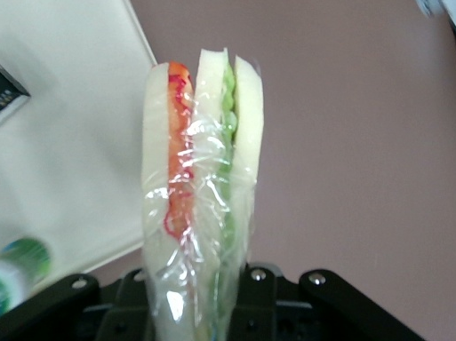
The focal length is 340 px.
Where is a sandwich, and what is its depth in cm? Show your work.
Location: (199, 181)
Endpoints: (143, 194), (254, 194)
Size in pixels = 254 − 143 = 111 px
True size ≈ 4.2 cm
Depth = focal length × true size ÷ size in pixels = 340 × 4.2 ÷ 111 = 12.9 cm
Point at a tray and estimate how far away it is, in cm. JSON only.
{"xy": [39, 21], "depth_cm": 36.3}
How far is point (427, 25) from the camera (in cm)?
43.4
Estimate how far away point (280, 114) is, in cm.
40.4
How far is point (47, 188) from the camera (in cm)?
36.2
